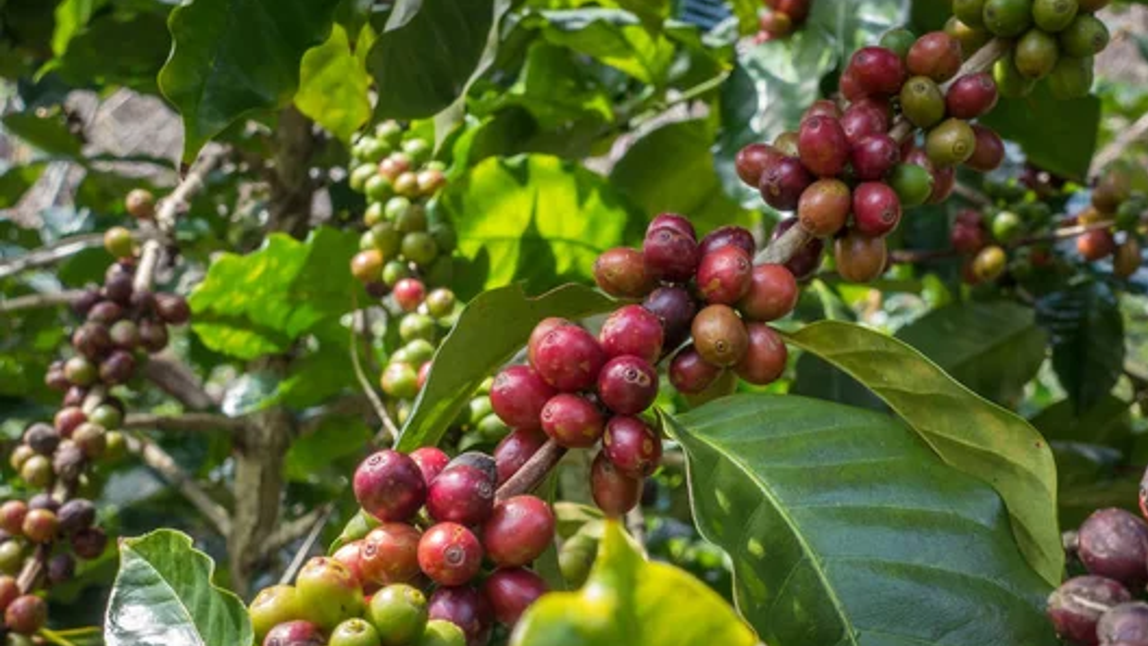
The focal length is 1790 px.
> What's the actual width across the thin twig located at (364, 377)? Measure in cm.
0.2 cm
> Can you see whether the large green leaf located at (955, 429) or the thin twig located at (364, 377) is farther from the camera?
the thin twig
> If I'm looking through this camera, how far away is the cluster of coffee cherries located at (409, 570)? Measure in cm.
36.4 cm
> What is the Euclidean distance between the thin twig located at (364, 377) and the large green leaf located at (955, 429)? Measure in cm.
25.3 cm
